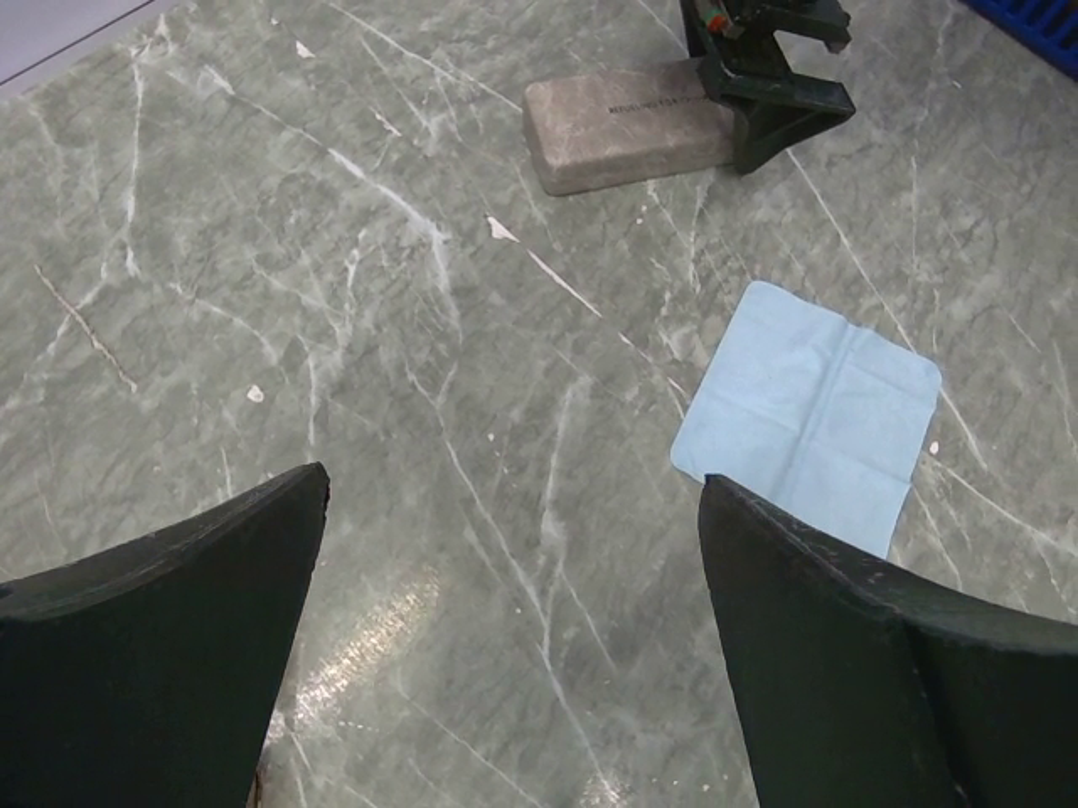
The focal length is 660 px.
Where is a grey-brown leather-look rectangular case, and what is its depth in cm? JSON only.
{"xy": [615, 127], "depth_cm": 40.7}
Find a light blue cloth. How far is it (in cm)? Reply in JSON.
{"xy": [811, 411], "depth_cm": 39.2}
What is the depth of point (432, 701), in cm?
32.8
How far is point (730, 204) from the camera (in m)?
0.436
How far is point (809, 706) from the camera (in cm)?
8.9
